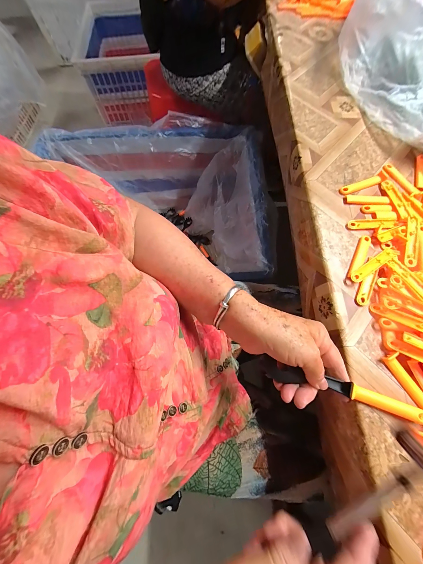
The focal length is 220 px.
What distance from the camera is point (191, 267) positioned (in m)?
0.255

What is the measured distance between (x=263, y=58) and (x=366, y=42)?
227mm

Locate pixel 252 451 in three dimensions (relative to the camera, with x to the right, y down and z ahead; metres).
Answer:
(0.066, 0.269, 0.348)

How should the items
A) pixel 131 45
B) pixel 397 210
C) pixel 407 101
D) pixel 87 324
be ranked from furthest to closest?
pixel 131 45 > pixel 407 101 > pixel 397 210 > pixel 87 324

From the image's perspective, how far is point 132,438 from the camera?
172 mm

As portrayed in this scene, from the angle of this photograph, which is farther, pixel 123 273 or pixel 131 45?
pixel 131 45

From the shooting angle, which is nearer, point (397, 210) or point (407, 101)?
point (397, 210)

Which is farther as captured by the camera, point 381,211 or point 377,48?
point 377,48

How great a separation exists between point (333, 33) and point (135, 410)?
803 mm

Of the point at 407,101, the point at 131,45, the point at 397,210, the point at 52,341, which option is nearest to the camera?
the point at 52,341

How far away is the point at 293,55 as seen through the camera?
1.507 ft

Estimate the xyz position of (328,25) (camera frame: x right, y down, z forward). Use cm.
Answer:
(26.5, -58.3, 49.7)

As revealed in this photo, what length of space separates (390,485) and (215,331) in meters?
0.244

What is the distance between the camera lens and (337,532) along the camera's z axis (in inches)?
6.65

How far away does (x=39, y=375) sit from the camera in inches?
5.33

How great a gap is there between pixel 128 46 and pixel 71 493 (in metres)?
1.736

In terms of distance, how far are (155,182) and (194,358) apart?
94.4 cm

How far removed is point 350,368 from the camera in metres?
0.258

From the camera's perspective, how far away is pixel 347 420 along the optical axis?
0.254 metres

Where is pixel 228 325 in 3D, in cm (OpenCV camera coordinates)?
(1.9, 4.9, 24.6)

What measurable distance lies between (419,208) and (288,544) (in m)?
0.424

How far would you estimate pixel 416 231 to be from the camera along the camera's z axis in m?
0.303

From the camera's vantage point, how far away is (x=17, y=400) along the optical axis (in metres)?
0.120
